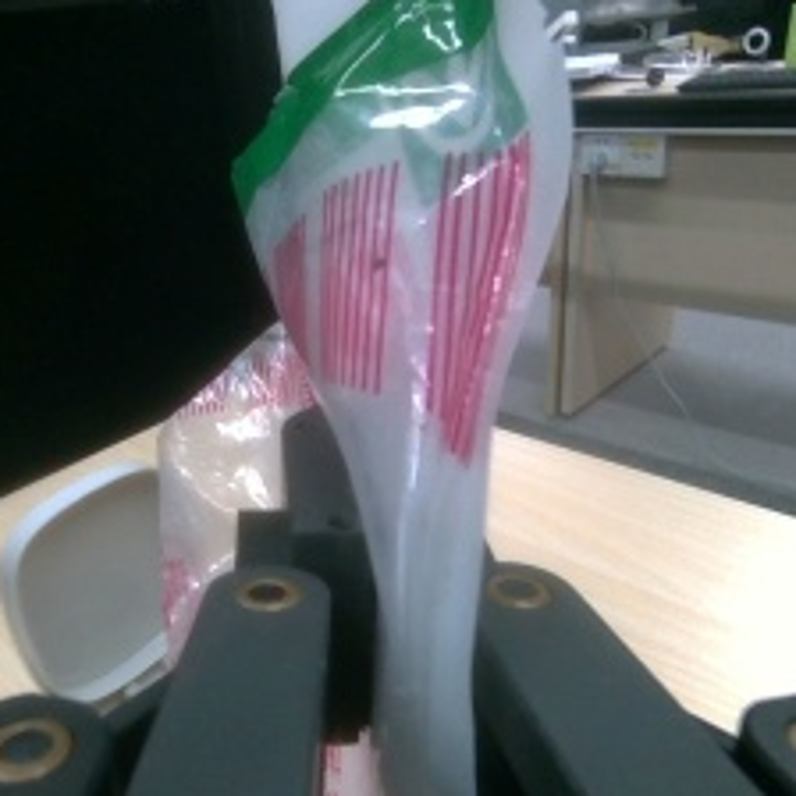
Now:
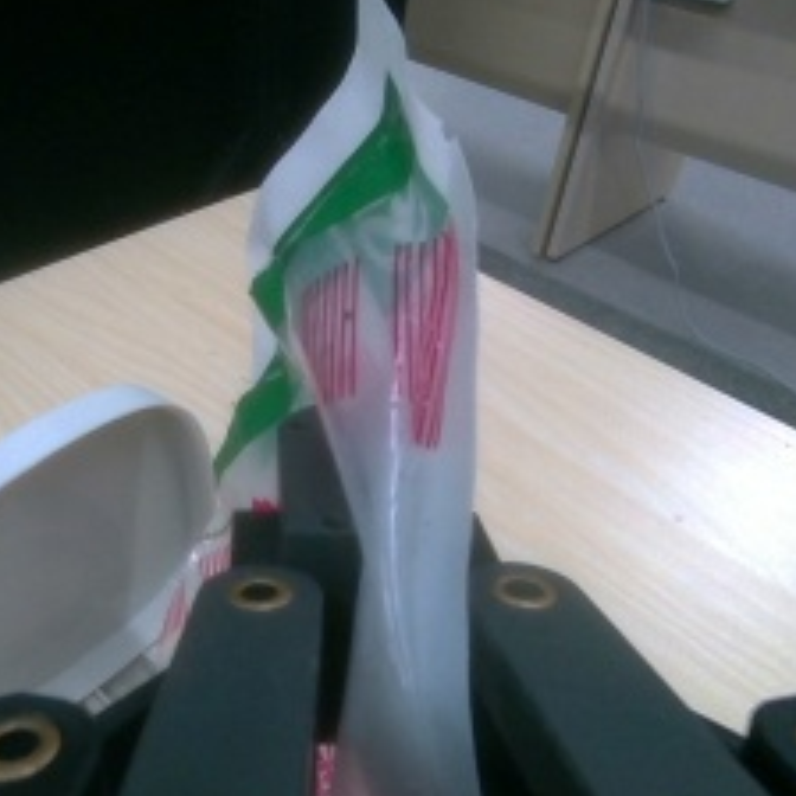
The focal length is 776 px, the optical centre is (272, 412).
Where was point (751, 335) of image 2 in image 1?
[775, 459]
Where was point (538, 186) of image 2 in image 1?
[540, 352]
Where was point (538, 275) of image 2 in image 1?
[556, 430]
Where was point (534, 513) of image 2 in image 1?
hidden
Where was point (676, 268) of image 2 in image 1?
[689, 407]
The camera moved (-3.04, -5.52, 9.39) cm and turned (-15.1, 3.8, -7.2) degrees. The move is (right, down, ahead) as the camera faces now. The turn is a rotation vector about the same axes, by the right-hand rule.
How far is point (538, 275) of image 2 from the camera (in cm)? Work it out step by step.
Match in image 1: (556, 430)
Lens distortion: small
Corrected for the turn = (556, 430) rotated by (15.1, -3.8, 7.2) degrees = (513, 257)
Parallax in x = 513 - 538 = -25 px
Pixels from centre = 513 - 272 = 241 px
Depth = (focal length * move right - pixels from centre * move ahead) / parallax = (776 * (-3.04) - 241 * 9.39) / (-25) = (-2359.04 - 2262.99) / (-25) = -4622.03 / (-25) = 184.9 cm
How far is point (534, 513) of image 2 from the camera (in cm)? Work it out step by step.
Match in image 1: hidden, so can't triangulate
Estimated depth: about 38.2 cm
